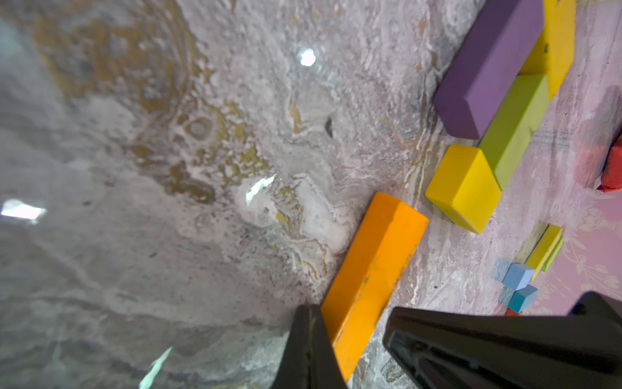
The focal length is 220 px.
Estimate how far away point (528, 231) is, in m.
0.29
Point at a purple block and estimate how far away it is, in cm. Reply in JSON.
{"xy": [508, 26], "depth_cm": 8.8}
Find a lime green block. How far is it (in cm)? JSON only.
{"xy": [504, 143], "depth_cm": 12.7}
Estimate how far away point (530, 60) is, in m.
0.12
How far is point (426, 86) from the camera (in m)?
0.10
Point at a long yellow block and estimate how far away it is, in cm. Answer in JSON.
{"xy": [551, 57], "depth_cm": 12.0}
